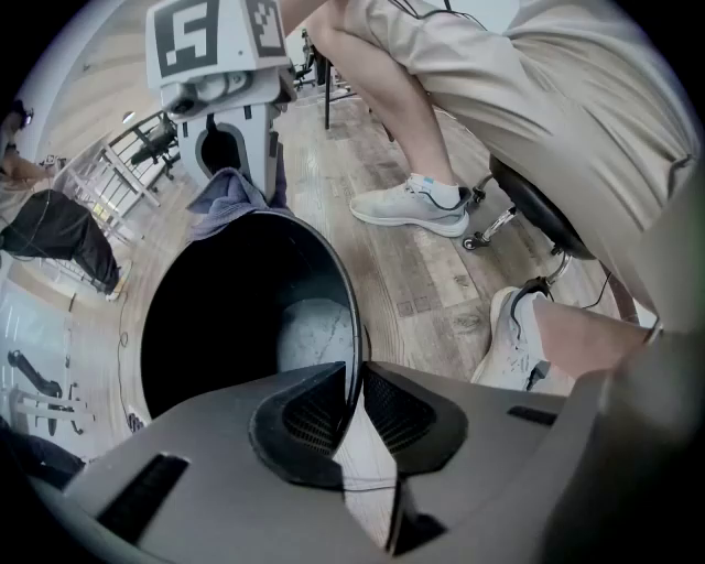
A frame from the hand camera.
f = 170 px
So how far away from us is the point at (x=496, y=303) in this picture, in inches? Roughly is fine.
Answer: 11in
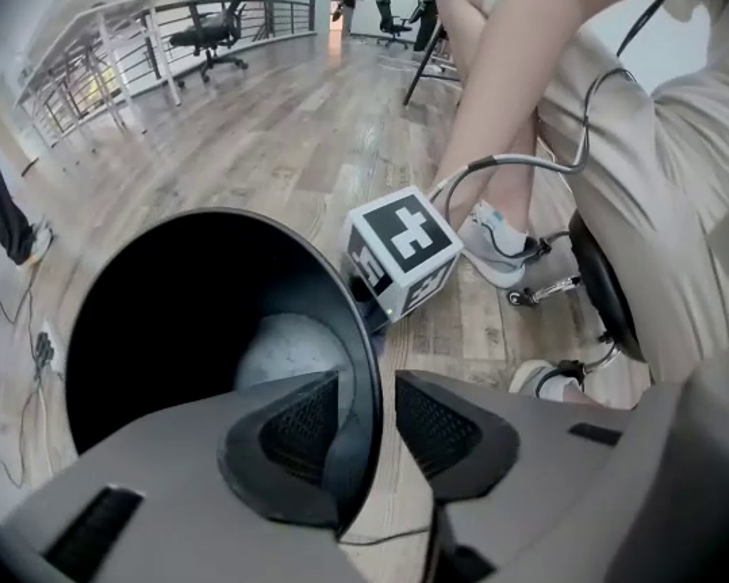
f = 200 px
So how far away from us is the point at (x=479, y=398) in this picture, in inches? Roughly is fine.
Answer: 3in
